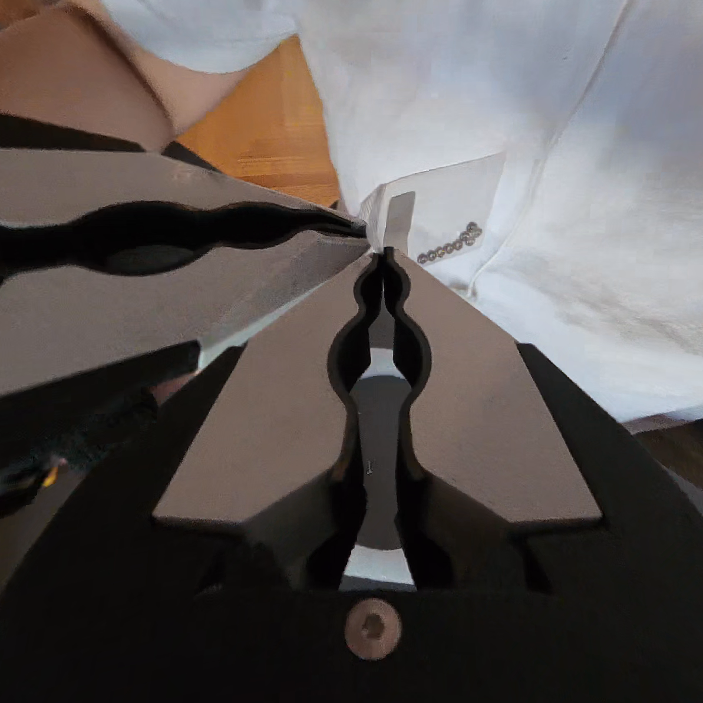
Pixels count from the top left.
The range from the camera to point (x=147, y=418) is 4.6 inches.
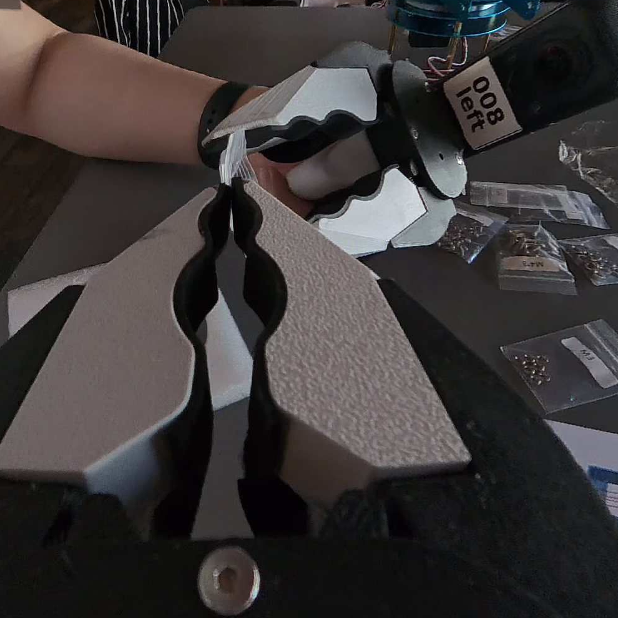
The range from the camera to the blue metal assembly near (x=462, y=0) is 16.1 inches.
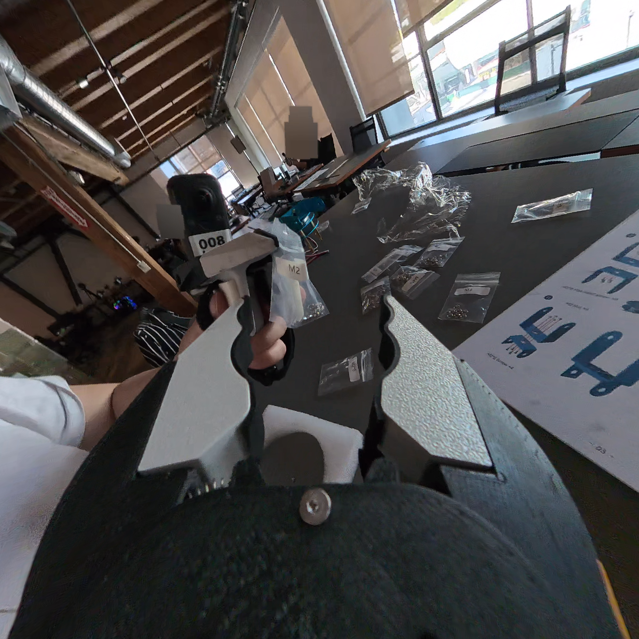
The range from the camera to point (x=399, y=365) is 3.5 inches.
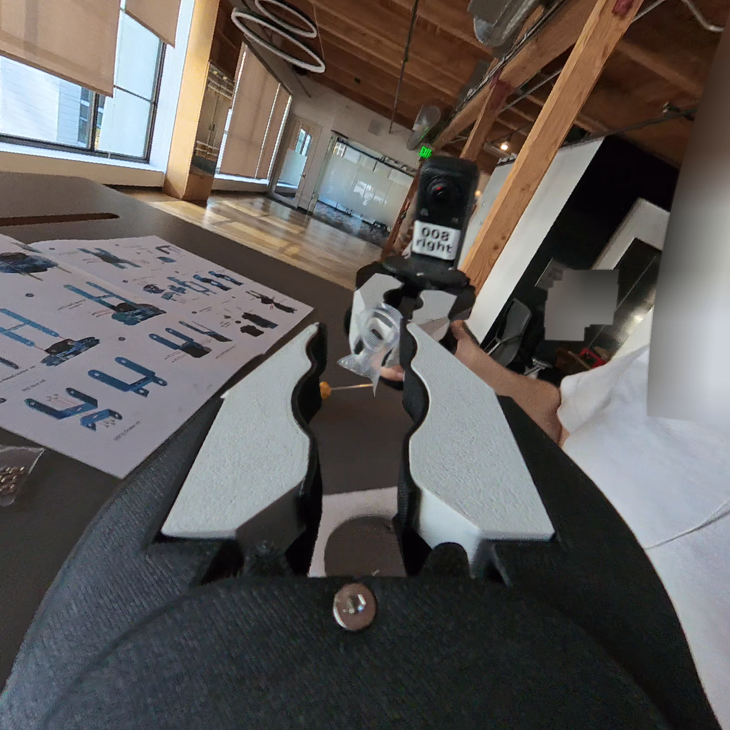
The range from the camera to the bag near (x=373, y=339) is 7.4 inches.
